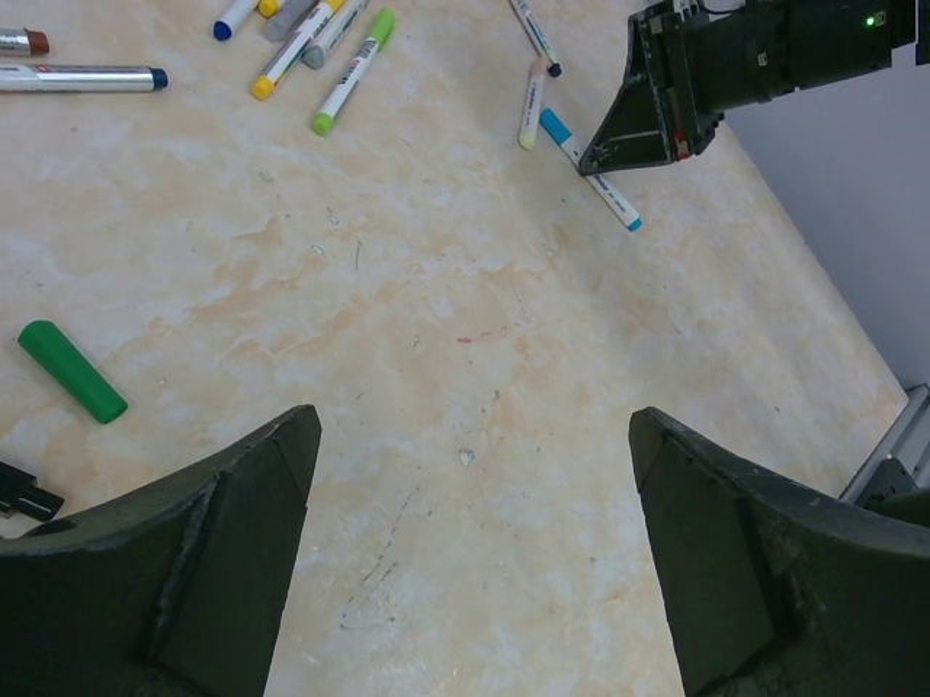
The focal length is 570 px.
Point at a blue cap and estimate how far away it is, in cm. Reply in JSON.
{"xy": [550, 122], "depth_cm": 46.3}
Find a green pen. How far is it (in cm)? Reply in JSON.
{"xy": [382, 29], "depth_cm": 38.7}
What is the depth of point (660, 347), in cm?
41.8
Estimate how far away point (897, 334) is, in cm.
67.8
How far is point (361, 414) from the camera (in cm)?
26.5
